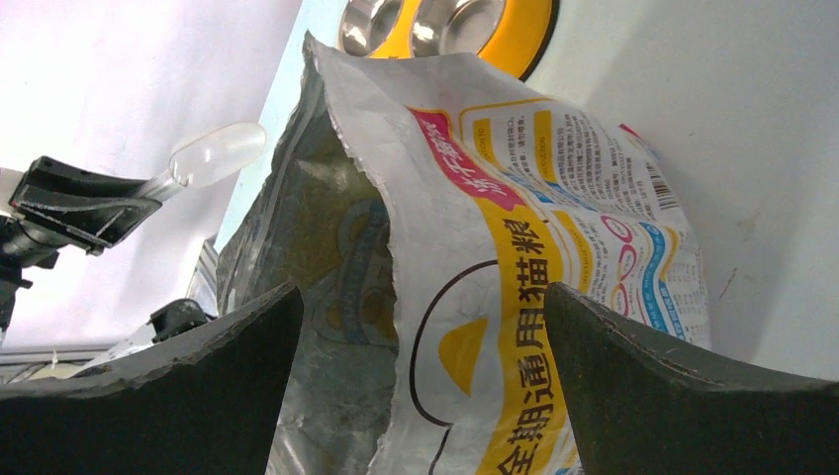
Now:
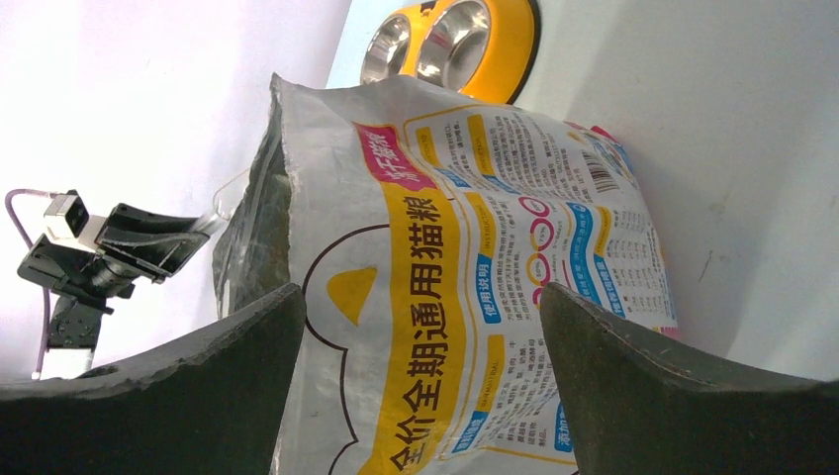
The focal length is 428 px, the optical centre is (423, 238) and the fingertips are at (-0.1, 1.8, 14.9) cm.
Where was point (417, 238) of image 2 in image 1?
[525, 277]
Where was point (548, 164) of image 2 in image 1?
[613, 174]
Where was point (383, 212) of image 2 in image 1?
[489, 243]
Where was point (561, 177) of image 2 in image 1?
[624, 189]
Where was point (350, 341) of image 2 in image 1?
[459, 415]
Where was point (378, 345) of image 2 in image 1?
[487, 415]
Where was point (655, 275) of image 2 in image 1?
[702, 299]
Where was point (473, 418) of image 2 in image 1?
[556, 474]
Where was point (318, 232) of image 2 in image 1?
[424, 274]
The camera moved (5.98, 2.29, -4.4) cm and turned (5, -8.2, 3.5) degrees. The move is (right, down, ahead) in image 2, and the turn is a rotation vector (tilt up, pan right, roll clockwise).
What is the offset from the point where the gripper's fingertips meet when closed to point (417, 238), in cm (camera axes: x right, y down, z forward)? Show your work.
In image 1: (525, 277)
Lens distortion: small
Without the rotation = (525, 277) rotated by (-5, 8.2, -3.5) degrees = (598, 309)
Shift in x = 598 - 417 = 181 px
Pixels from centre = 598 - 423 = 175 px
Depth = (focal length × move right - pixels from centre × move ahead) / shift = (428 × 5.98 - 175 × (-4.4)) / 181 = (2559.44 - (-770)) / 181 = 3329.44 / 181 = 18.4 cm
Right of the camera = (x - centre x) × depth / focal length = (417 - 423) × 18.4 / 428 = -0.3 cm
Down from the camera = (y - centre y) × depth / focal length = (238 - 238) × 18.4 / 428 = 0.0 cm
Offset = (right, down, depth) - fingertips = (-0.3, 0.0, 18.4) - (-0.1, 1.8, 14.9) = (-0.2, -1.8, 3.5) cm
If I closed now, would that point be between the fingertips? no
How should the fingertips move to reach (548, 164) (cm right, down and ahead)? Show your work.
In image 1: (613, 174)
Lens distortion: small
Without the rotation = (613, 174) rotated by (-5, 8.2, -3.5) degrees = (686, 194)
Shift in x = 686 - 548 = 138 px
Pixels from centre = 686 - 423 = 263 px
Depth = (focal length × move right - pixels from centre × move ahead) / shift = (428 × 5.98 - 263 × (-4.4)) / 138 = (2559.44 - (-1157.2)) / 138 = 3716.64 / 138 = 26.9 cm
Right of the camera = (x - centre x) × depth / focal length = (548 - 423) × 26.9 / 428 = 7.9 cm
Down from the camera = (y - centre y) × depth / focal length = (164 - 238) × 26.9 / 428 = -4.7 cm
Offset = (right, down, depth) - fingertips = (7.9, -4.7, 26.9) - (-0.1, 1.8, 14.9) = (8.0, -6.5, 12.0) cm
If I closed now, would that point be between the fingertips? no
